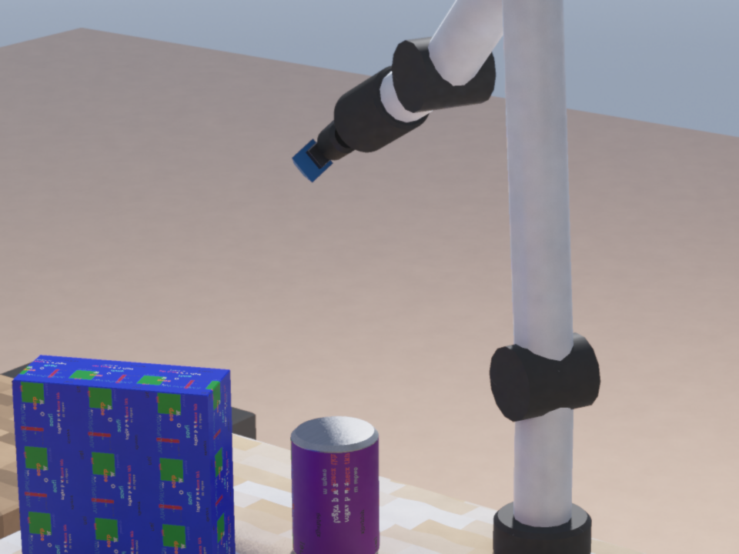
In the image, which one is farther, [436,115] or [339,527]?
[436,115]

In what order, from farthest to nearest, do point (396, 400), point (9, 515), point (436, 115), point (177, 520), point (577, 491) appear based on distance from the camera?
point (436, 115) > point (396, 400) > point (577, 491) > point (9, 515) > point (177, 520)

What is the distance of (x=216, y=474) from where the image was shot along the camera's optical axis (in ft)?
6.001

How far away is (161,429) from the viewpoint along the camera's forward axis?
5.938ft

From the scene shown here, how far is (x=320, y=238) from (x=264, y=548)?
3698 mm

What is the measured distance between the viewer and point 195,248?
5627mm

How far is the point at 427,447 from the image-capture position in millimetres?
4418

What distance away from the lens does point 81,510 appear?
184.8 centimetres

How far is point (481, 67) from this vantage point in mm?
2039

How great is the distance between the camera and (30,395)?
182.8 centimetres

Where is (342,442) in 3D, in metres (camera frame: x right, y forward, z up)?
(-0.022, 1.949, -0.136)

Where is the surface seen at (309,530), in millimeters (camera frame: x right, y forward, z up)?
(-50, 1968, -212)

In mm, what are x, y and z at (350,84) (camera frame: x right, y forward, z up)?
(-58, 7223, 590)

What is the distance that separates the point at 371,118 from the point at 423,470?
2254 mm

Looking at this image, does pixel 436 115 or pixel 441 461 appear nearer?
pixel 441 461

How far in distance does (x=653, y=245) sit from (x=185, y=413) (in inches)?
153.91

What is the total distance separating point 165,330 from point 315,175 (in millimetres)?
2906

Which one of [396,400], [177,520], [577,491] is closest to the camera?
[177,520]

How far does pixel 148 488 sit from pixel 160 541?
0.145 ft

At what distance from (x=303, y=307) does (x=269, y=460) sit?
300.3 cm

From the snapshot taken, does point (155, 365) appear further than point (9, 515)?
No

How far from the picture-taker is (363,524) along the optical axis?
1968 millimetres

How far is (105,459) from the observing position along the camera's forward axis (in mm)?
1829
